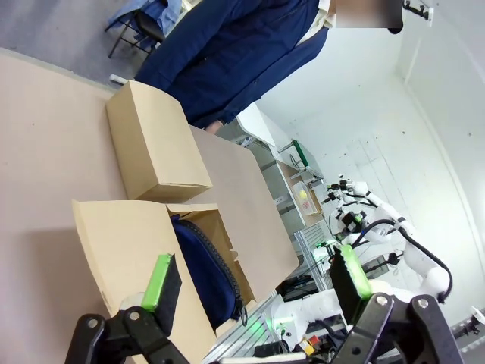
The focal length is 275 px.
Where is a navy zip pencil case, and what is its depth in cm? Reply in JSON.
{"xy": [205, 268], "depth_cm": 46.1}
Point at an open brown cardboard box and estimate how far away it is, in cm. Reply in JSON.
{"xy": [132, 251], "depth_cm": 32.4}
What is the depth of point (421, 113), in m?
3.022
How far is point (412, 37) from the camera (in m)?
2.566
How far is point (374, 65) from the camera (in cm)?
300.5
